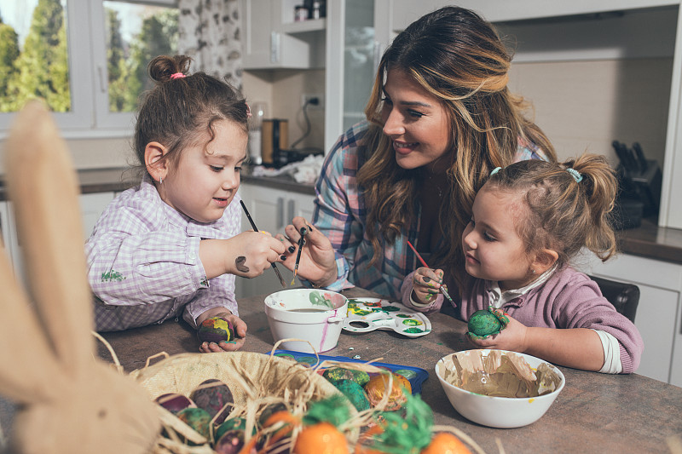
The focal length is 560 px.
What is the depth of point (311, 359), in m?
0.958
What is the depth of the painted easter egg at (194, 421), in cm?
67.6
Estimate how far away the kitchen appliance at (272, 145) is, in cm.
379.8
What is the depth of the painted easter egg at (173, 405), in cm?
71.7
